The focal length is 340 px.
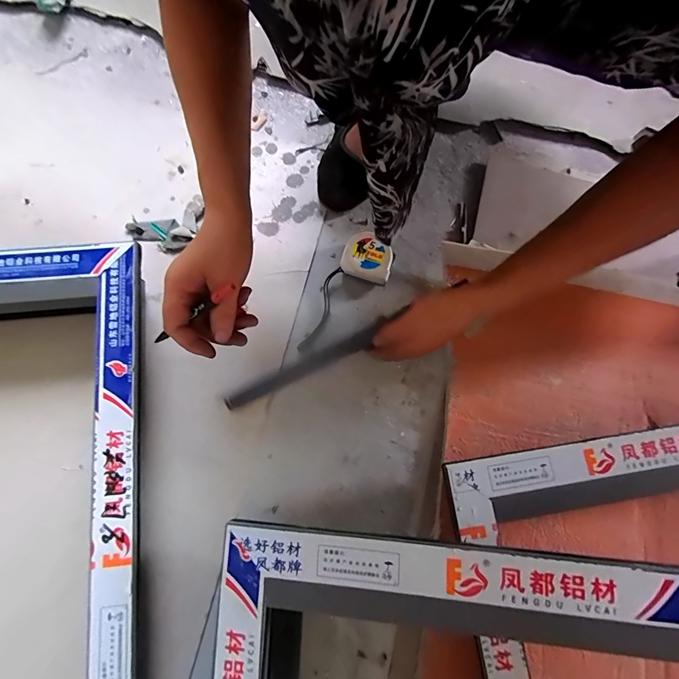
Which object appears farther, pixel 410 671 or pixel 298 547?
pixel 410 671

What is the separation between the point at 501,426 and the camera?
44.6 cm

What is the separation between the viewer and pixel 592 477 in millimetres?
368

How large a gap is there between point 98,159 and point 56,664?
0.713 m

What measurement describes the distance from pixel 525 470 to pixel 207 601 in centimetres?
40.0

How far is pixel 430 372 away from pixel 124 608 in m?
0.421

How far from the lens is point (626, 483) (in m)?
0.366

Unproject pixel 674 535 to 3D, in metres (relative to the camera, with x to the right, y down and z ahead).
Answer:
(0.408, 0.239, 0.417)

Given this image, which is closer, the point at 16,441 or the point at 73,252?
the point at 73,252

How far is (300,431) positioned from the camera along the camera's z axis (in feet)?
1.464

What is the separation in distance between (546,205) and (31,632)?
38.16 inches

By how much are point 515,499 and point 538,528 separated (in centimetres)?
11.5

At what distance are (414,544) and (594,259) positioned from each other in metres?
0.287

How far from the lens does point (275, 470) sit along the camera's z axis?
1.444ft

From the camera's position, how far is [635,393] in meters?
0.468

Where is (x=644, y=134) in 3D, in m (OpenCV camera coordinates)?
(0.468, -0.314, 0.524)

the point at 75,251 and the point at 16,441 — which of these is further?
the point at 16,441

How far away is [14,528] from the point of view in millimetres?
481

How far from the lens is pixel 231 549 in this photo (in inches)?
12.05

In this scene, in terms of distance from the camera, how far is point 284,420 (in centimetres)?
44.8

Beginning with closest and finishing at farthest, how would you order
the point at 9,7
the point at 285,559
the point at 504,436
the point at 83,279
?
the point at 285,559 → the point at 83,279 → the point at 504,436 → the point at 9,7

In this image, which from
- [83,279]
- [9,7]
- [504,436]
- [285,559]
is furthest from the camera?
[9,7]

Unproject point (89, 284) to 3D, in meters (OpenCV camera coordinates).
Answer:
(-0.289, -0.064, 0.395)
